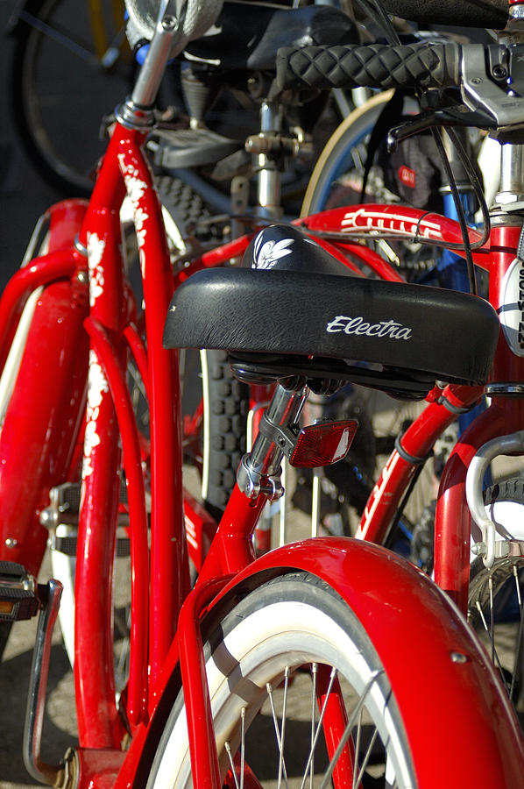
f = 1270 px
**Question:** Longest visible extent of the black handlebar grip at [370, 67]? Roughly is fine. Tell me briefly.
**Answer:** Around 131 millimeters, longest side.

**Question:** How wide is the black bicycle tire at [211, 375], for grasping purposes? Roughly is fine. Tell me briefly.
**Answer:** 55 millimeters wide.

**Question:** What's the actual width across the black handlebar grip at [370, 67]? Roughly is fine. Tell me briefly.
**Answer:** Probably around 29 millimeters.

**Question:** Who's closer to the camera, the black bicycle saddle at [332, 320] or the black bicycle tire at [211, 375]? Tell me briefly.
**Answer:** I'd say the black bicycle saddle.

